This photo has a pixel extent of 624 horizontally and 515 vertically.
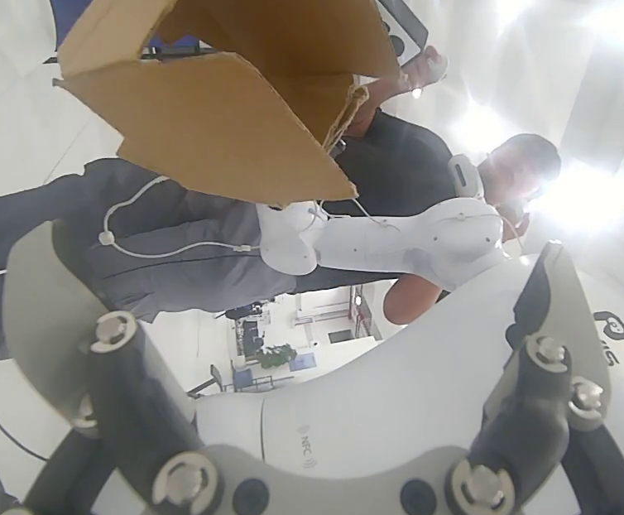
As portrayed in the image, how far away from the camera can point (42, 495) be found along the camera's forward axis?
0.241ft

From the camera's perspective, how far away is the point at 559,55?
4.566m

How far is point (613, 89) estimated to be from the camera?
4240 mm

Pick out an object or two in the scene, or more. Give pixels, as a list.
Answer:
- carton (237, 61)

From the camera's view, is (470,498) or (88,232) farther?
(88,232)

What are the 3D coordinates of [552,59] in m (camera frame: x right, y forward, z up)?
(3.093, 4.643, 2.541)

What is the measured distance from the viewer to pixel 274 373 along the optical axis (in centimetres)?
542.5

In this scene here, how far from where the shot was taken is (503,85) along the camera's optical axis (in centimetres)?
533.1

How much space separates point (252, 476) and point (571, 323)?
0.077 metres

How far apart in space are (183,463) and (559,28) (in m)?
6.108

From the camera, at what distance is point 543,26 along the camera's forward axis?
460.4cm

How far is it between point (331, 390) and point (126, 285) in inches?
22.18

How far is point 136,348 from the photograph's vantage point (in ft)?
0.270

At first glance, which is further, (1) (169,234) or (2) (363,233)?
(1) (169,234)

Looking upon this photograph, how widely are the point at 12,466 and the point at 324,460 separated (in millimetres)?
1433

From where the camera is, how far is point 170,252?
83.3cm

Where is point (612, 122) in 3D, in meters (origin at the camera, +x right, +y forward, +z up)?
(3.636, 4.360, 1.624)

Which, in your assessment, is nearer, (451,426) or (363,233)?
(451,426)
